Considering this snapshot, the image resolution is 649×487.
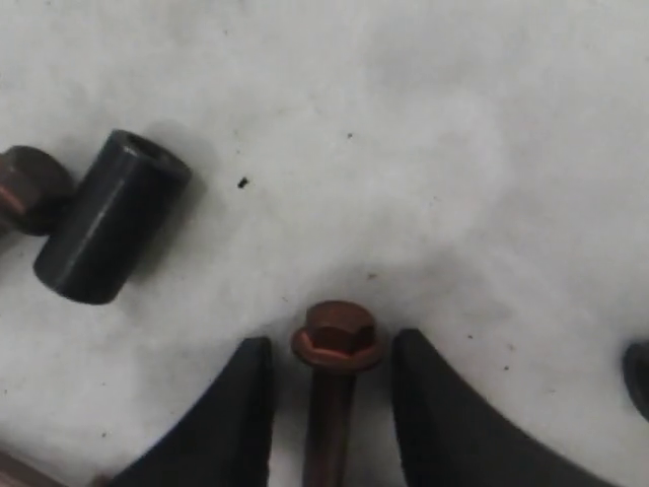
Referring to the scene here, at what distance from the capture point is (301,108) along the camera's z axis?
119 mm

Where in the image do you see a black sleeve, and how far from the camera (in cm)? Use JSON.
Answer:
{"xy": [106, 218], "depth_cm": 10.2}

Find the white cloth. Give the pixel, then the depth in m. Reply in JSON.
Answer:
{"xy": [487, 153], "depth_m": 0.122}

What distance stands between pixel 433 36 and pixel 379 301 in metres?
0.065

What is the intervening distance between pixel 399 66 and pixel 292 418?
0.092m

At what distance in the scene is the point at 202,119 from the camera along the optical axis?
11.8 centimetres

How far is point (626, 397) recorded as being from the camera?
0.129 m

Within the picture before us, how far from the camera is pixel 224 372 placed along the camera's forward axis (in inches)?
3.85

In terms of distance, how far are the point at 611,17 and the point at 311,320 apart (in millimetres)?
100

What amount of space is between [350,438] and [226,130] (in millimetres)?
83

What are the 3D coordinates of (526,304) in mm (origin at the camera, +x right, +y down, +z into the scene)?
(49, 21, 126)

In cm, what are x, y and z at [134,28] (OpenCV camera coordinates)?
(-4.5, -4.4, 11.4)

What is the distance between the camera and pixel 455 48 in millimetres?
116

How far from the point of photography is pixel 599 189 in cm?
12.3

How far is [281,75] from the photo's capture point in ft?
0.383

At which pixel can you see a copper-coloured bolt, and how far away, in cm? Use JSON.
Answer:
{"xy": [329, 416], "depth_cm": 11.7}

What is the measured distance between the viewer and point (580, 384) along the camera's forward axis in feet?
0.422
